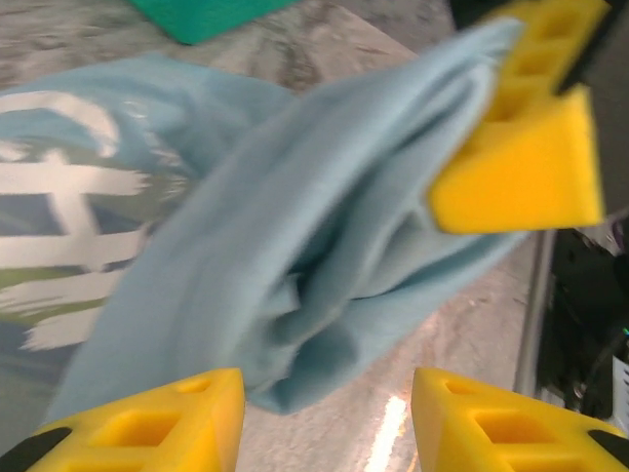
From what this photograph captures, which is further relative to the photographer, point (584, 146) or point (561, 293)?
point (561, 293)

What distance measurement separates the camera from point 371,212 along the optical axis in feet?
0.346

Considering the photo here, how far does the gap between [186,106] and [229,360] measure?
243 millimetres

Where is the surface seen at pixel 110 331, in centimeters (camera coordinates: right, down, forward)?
(-7.0, 3.3, 13.8)

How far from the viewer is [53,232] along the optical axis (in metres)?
0.253

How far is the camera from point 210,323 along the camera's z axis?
110mm

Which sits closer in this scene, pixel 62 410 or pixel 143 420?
pixel 143 420

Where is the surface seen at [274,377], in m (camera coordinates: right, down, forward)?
(-0.014, 0.049, 0.140)

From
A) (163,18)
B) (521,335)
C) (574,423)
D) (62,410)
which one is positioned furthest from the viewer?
(163,18)

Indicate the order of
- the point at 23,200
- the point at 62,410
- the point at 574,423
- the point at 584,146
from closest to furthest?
the point at 574,423 < the point at 584,146 < the point at 62,410 < the point at 23,200

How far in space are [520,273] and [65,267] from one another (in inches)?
15.12

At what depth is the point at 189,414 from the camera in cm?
7.0

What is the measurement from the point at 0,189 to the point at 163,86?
0.126 m

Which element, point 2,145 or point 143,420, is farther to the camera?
point 2,145

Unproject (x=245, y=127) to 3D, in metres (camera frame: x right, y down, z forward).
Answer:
(-0.058, -0.091, 0.340)

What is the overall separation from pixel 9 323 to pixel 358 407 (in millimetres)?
220

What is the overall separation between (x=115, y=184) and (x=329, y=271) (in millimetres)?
212

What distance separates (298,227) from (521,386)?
1.013ft

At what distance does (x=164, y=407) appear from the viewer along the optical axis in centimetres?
7.2

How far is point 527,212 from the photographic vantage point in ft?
0.310

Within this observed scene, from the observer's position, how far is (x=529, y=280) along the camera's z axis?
38.9 cm

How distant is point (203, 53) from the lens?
401 mm

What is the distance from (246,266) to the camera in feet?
0.346
